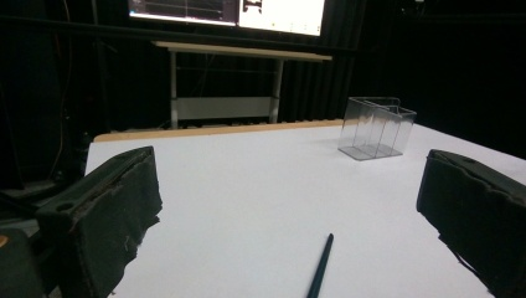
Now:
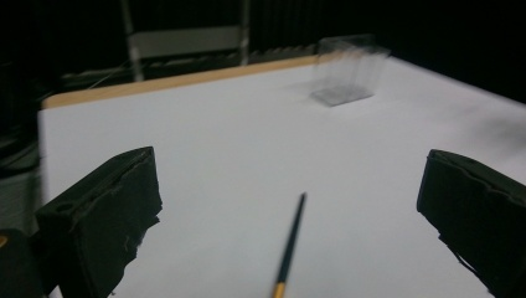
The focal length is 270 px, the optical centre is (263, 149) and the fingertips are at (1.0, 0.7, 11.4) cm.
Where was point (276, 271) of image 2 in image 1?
[304, 293]
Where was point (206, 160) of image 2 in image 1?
[232, 195]
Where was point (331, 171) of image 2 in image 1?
[360, 215]
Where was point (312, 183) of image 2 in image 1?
[338, 221]
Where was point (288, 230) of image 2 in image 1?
[315, 264]
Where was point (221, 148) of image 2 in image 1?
[248, 186]
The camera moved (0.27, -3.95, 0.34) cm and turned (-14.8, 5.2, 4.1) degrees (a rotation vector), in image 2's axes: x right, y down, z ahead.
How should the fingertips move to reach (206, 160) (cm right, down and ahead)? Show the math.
In image 1: (232, 195)
Lens distortion: small
Without the rotation = (232, 195) rotated by (14.8, -5.2, -4.1) degrees = (208, 128)
Parallax in y = 128 - 160 = -32 px
Pixels from centre = 128 - 149 = -21 px
Depth = (focal length * move down - pixels from centre * move ahead) / parallax = (270 * (-3.95) - (-21) * 0.34) / (-32) = (-1066.5 - (-7.14)) / (-32) = -1059.36 / (-32) = 33.1 cm
Right of the camera = (x - centre x) * depth / focal length = (206 - 263) * 33.1 / 270 = -7.0 cm
Down from the camera = (y - centre y) * depth / focal length = (160 - 149) * 33.1 / 270 = 1.3 cm
Offset = (right, down, depth) - fingertips = (-7.0, 1.3, 33.1) - (1.0, 0.7, 11.4) = (-8.0, 0.6, 21.7) cm
If I closed now, would that point be between the fingertips? no
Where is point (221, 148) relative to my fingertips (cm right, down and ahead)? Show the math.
In image 1: (248, 186)
Lens distortion: small
Without the rotation = (248, 186) rotated by (14.8, -5.2, -4.1) degrees = (223, 118)
Parallax in y = 118 - 148 = -30 px
Pixels from centre = 118 - 149 = -31 px
Depth = (focal length * move down - pixels from centre * move ahead) / parallax = (270 * (-3.95) - (-31) * 0.34) / (-30) = (-1066.5 - (-10.54)) / (-30) = -1055.96 / (-30) = 35.2 cm
Right of the camera = (x - centre x) * depth / focal length = (221 - 263) * 35.2 / 270 = -5.5 cm
Down from the camera = (y - centre y) * depth / focal length = (148 - 149) * 35.2 / 270 = -0.1 cm
Offset = (right, down, depth) - fingertips = (-5.5, -0.1, 35.2) - (1.0, 0.7, 11.4) = (-6.5, -0.8, 23.8) cm
If I closed now, would that point be between the fingertips? no
